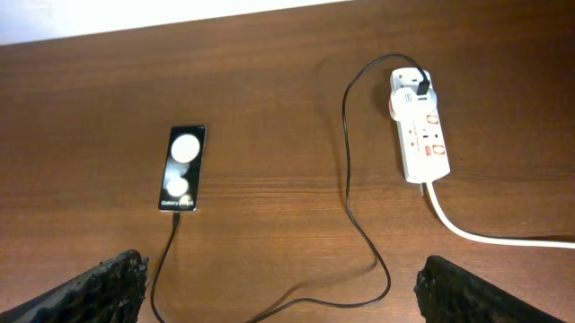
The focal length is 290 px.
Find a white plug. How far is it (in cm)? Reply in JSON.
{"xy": [411, 107], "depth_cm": 46.3}
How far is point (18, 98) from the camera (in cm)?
65.2
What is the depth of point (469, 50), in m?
0.551
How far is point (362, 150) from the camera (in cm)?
50.8
